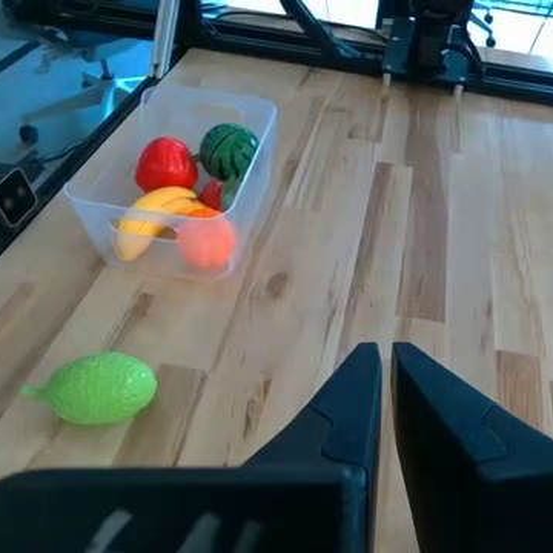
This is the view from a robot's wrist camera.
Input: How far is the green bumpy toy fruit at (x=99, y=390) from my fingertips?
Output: 10.9 in from the fingertips.
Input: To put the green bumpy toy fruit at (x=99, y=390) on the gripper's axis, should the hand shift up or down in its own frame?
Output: Move the gripper down.
